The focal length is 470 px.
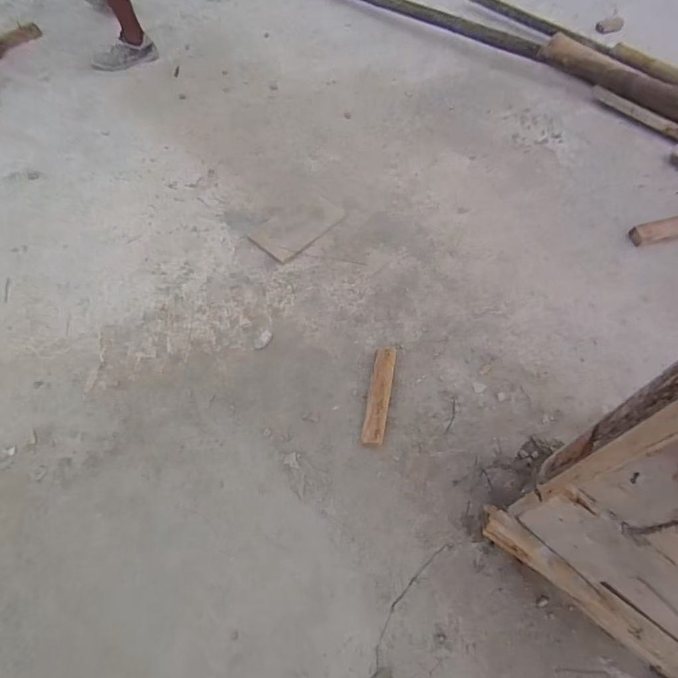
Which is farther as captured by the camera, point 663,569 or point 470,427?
point 470,427

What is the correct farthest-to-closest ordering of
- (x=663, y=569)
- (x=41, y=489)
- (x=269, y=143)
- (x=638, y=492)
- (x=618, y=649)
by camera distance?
(x=269, y=143) → (x=41, y=489) → (x=618, y=649) → (x=663, y=569) → (x=638, y=492)

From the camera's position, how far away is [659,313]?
1.31m

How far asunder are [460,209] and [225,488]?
1122mm

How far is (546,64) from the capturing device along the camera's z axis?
1847 mm

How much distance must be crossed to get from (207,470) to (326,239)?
0.77 meters

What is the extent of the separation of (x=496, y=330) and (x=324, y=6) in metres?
1.84

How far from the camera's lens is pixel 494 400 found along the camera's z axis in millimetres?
1186

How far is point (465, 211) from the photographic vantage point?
60.45 inches

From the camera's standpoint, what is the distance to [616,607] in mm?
742

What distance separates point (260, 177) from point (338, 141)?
33.3 cm

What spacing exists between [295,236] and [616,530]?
45.10 inches

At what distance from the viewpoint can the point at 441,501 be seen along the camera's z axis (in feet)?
3.50

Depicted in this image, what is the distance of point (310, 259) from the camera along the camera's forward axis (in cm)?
144.0

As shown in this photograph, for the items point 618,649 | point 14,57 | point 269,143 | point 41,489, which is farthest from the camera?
point 14,57

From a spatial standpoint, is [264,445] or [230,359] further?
[230,359]

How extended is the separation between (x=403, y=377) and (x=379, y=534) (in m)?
0.39

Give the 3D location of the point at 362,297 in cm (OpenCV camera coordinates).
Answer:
(6.9, -12.1, 135.7)

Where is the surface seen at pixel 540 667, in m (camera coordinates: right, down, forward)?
(0.393, 0.640, 0.909)

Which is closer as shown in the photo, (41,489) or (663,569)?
(663,569)

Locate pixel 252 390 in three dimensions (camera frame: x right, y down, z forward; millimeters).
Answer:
(-224, 134, 1214)

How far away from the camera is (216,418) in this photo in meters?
1.18

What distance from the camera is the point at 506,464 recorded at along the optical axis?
3.626ft
